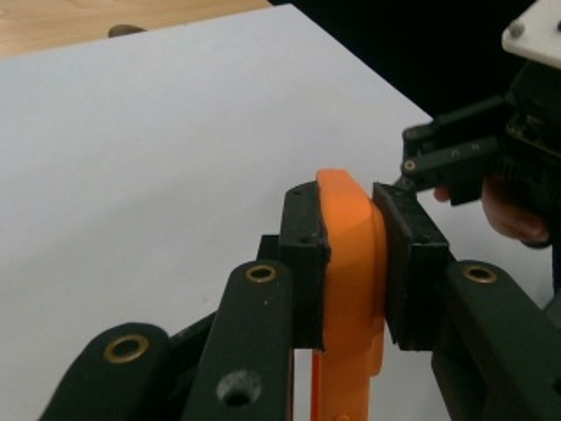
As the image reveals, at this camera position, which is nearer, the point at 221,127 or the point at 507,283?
the point at 507,283

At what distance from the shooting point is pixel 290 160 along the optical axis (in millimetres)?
360

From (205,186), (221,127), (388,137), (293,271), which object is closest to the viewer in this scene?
(293,271)

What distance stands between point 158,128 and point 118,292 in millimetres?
148

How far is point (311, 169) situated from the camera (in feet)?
1.189

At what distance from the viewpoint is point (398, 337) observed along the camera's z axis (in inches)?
3.27

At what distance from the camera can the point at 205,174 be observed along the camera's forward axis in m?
0.316

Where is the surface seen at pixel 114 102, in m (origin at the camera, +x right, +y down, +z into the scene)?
(-0.138, -0.090, 0.328)

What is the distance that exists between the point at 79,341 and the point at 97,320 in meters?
0.014

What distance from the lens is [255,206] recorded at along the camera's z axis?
314 millimetres

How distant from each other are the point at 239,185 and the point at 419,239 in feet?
0.833

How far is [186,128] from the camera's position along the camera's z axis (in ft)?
1.109

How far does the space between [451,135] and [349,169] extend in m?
0.184

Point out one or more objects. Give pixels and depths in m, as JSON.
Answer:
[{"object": "orange phone case", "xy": [355, 264], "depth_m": 0.087}]

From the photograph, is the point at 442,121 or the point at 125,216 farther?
the point at 125,216

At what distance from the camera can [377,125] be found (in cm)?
44.7

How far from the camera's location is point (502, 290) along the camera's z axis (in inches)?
2.61

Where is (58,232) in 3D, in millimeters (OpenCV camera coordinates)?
(-138, 14, 248)
